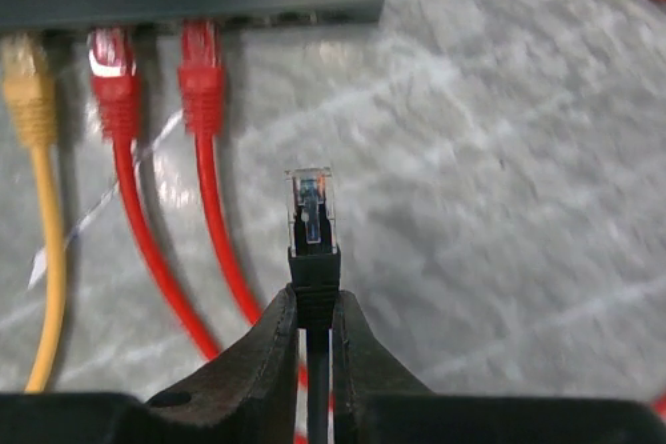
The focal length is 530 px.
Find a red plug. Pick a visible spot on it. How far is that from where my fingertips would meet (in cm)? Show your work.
Where the fingertips would meet: at (316, 303), depth ≈ 14.9 cm
Red plug: at (116, 87), depth ≈ 16.4 cm
Forward = object depth - fingertip depth = 16.4 - 14.9 = 1.5 cm
Right of the fingertips ≈ -6.4 cm
Down from the fingertips ≈ -6.6 cm
Straight-line distance = sqrt(forward^2 + right^2 + down^2) = sqrt(1.5^2 + (-6.4)^2 + (-6.6)^2) = 9.3 cm
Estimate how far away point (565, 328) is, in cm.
19.3
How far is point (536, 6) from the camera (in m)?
0.17
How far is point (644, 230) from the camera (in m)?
0.19
